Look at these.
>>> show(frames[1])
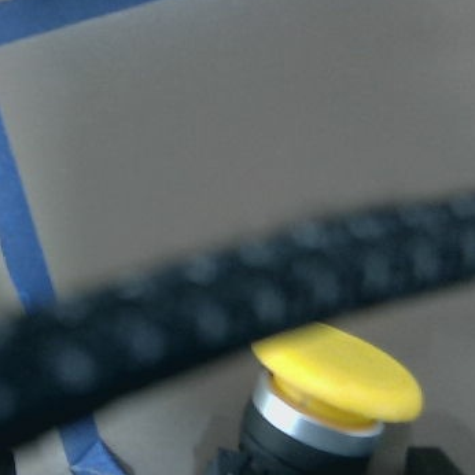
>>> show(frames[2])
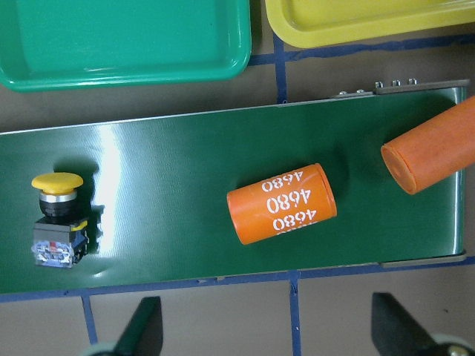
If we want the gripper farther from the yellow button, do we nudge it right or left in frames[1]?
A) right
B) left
B
